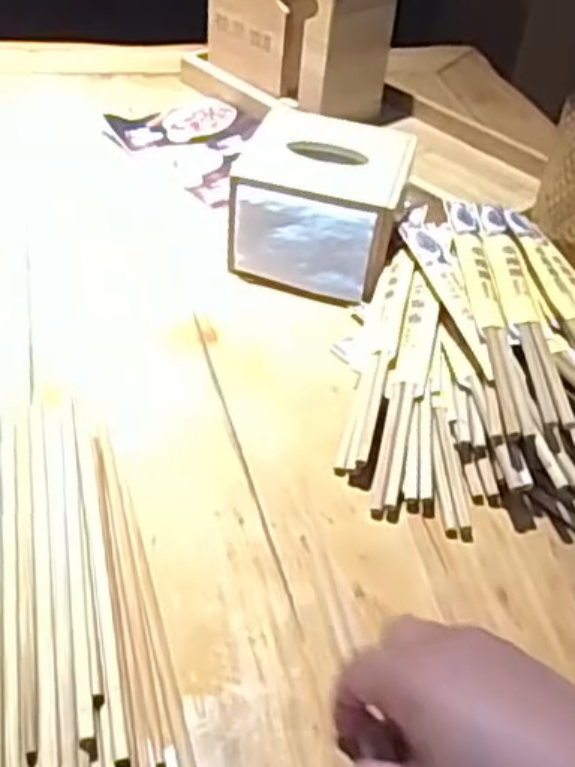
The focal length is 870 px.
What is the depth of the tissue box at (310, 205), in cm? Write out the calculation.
Edge pixels: (337, 118), (288, 291)
Physical span ≈ 14.2 cm
Apparent span = √((337 − 288)² + (291 − 118)²) = 180 px
Distance = focal length × physical span ÷ apparent span = 870 × 14.2 ÷ 180 = 68.6 cm
